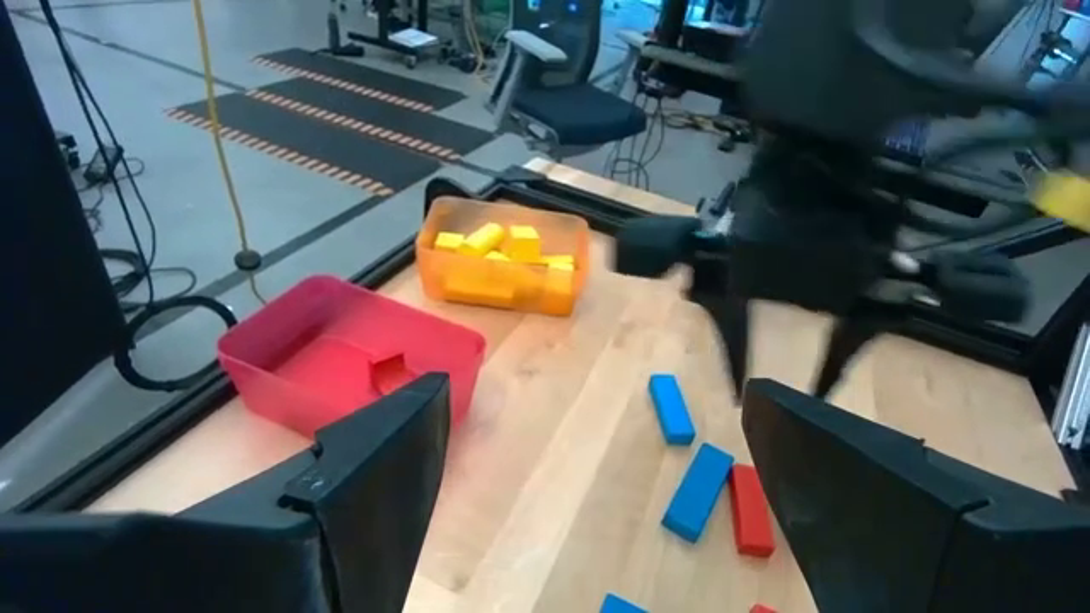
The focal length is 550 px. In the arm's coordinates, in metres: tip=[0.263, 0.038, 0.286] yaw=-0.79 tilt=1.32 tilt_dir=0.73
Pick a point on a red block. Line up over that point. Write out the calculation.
Red block: at (751, 518)
Spot straight below the gripper: below the picture
Gap right in the picture ≈ 0.194 m
Gap up in the picture ≈ 0.182 m
Picture right, in the arm's axes = (cos(yaw), sin(yaw)) = (cos(-0.79), sin(-0.79)) = (0.704, -0.710)
Picture up, in the arm's axes = (-sin(yaw), cos(yaw)) = (0.710, 0.704)
Move = gap right × picture right + gap up × picture up = 0.194 × (0.704, -0.710) + 0.182 × (0.710, 0.704) = (0.266, -0.010) m
Target = tip + move = (0.263, 0.038) + (0.266, -0.010) = (0.529, 0.028) m
Length of the move = √(0.266² + (-0.010)²) = 0.266 m
Already lined up (within 0.02 m)? 0.266 ≥ 0.02, so no
